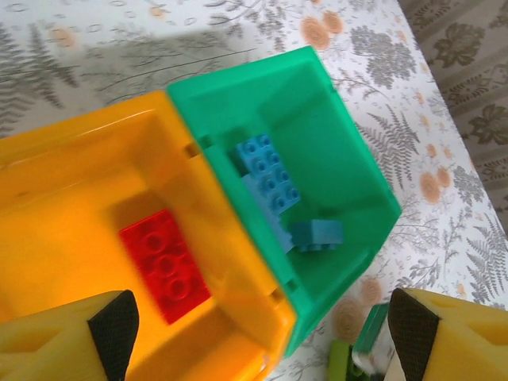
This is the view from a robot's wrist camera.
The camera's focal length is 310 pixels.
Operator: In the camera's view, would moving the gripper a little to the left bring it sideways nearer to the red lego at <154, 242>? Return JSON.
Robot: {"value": "yes"}
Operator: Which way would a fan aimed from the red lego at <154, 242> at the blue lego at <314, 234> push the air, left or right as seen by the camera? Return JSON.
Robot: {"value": "right"}
